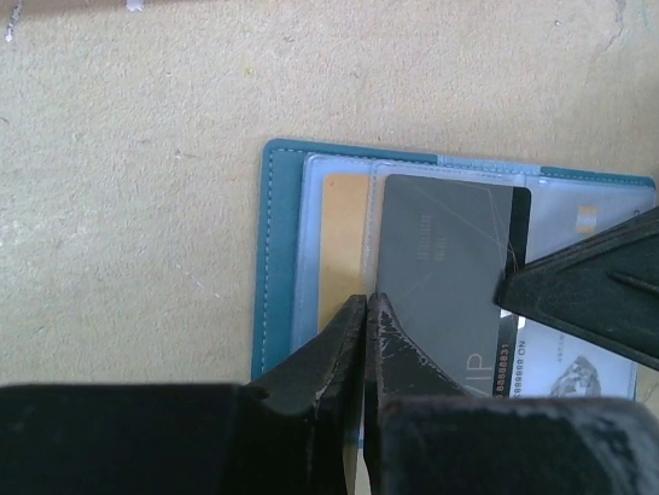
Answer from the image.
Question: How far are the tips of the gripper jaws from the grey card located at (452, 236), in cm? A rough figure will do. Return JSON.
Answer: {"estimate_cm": 4}

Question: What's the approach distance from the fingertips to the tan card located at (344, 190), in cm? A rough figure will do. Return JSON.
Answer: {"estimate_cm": 3}

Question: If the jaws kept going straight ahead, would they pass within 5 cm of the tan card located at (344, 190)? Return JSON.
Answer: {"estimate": true}

